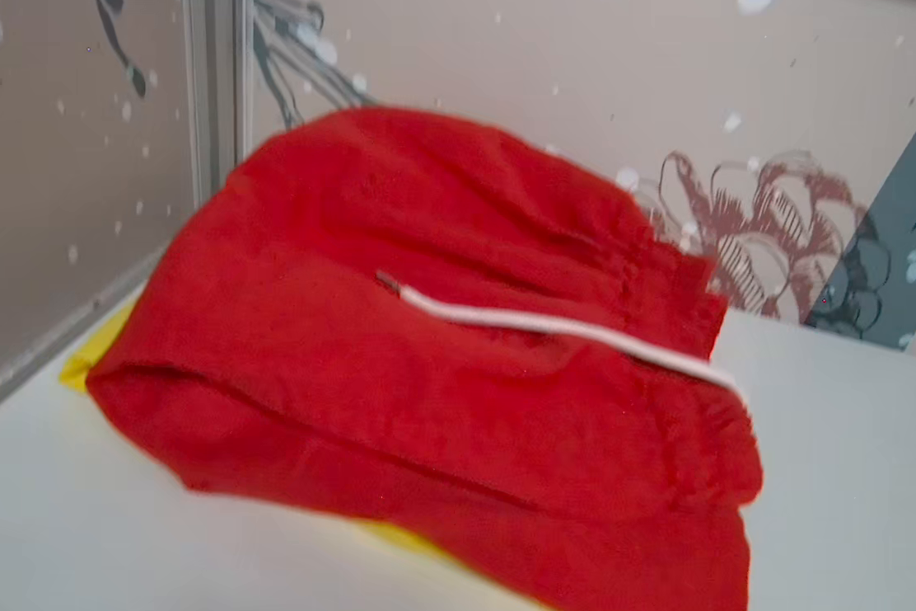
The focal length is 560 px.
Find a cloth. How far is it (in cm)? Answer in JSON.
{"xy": [569, 462], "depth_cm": 20.8}
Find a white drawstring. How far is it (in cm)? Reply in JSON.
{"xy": [668, 359], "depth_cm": 23.6}
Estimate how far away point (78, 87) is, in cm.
35.6
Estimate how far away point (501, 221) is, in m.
0.32
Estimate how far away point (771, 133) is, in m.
0.44
